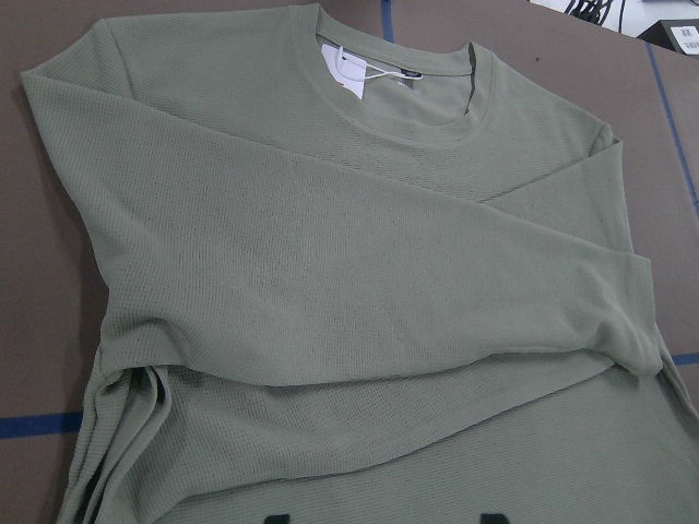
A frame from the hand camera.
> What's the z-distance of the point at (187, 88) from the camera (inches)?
13.7
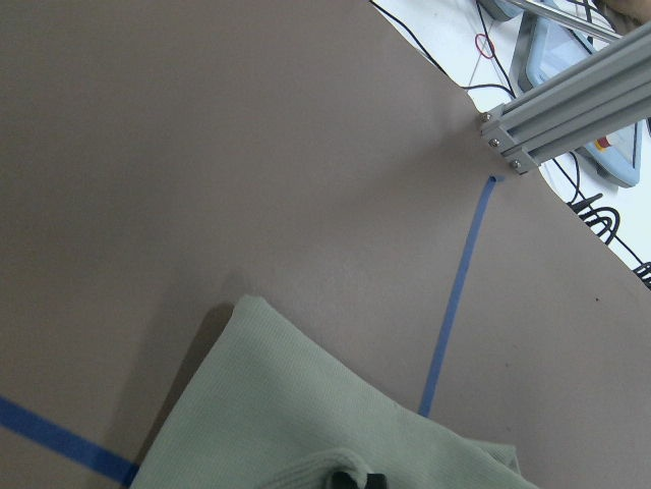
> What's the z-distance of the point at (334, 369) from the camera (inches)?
12.0
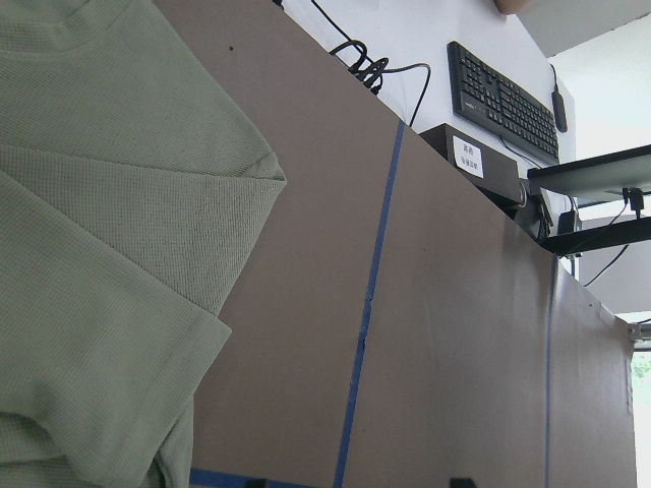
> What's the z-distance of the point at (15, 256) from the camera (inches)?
10.3
